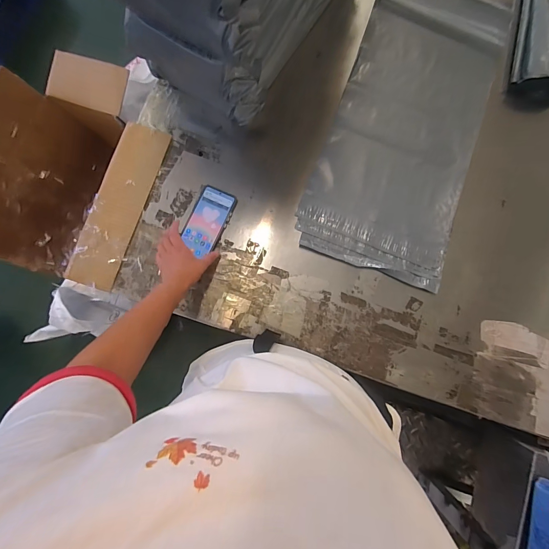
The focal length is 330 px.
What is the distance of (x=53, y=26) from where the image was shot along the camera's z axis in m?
1.884

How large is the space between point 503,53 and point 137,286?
41.03 inches

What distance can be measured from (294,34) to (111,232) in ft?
1.931

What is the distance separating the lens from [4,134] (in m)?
0.763

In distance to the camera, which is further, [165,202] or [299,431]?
[165,202]

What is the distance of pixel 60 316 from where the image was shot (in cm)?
117.6

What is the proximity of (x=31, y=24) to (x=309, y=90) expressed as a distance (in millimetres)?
1746

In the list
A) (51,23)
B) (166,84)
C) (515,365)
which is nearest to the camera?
(515,365)

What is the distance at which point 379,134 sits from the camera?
2.434ft

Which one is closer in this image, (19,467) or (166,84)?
(19,467)

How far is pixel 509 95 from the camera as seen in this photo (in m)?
0.756

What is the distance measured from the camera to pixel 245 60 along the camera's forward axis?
0.563 meters

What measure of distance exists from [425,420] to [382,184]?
0.710 metres

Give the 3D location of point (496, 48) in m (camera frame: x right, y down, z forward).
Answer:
(0.565, -0.572, 0.764)

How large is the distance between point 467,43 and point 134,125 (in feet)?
2.704

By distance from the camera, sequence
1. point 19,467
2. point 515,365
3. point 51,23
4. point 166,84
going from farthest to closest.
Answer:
point 51,23, point 166,84, point 515,365, point 19,467

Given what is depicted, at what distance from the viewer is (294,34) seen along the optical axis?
2.324 ft

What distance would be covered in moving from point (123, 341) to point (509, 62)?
1.043 m

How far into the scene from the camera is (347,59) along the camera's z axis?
2.504ft

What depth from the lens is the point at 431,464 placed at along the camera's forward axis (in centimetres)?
97.9

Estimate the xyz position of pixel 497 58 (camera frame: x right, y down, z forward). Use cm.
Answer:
(57.0, -55.1, 76.8)

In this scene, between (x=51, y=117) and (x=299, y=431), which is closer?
(x=299, y=431)

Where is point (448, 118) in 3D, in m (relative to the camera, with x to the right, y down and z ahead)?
(0.420, -0.372, 0.737)
